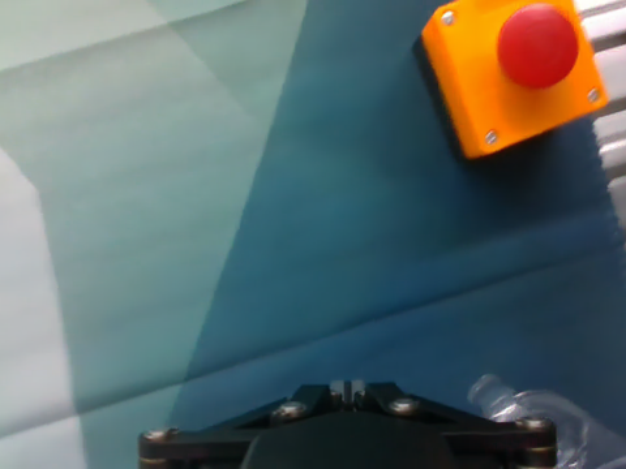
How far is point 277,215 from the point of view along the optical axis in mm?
364

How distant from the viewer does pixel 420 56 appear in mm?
360

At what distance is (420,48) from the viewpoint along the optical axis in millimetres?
359

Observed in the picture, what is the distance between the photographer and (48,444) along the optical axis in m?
0.368

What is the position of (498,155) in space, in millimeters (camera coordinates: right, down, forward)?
(117, -50, 363)

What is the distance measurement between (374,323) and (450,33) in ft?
0.579

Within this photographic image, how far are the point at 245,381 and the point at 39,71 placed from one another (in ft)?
0.723

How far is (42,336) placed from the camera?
0.365m

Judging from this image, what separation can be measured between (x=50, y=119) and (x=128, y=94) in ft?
0.155

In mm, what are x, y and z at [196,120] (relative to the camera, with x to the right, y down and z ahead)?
(-70, -69, 361)

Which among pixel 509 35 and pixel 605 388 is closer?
pixel 509 35

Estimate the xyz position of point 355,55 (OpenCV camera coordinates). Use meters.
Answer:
(0.026, -0.110, 0.359)

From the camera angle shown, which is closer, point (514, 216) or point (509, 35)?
point (509, 35)

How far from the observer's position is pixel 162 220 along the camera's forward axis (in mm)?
363

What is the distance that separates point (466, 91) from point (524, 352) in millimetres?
173

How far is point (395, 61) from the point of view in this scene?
36.0 centimetres

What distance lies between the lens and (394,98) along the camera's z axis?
1.184ft

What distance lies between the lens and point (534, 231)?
0.365 metres

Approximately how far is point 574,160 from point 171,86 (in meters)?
0.253

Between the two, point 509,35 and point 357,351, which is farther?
point 357,351

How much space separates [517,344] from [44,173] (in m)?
0.306
